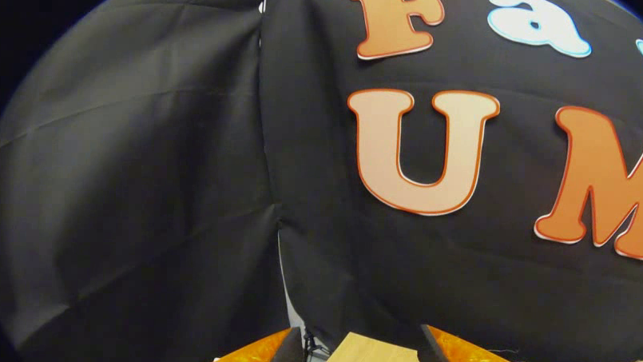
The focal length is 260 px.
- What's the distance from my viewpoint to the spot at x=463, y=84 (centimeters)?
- Looks like 43.6 cm.
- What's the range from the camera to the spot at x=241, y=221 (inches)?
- I'd say 29.4 in.
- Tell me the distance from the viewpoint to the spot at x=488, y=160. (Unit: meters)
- The depth is 0.427 m.
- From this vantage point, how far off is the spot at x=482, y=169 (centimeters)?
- Roughly 43.8 cm from the viewpoint.
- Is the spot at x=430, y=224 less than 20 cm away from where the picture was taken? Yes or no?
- no
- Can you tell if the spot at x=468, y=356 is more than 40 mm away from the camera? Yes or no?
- yes
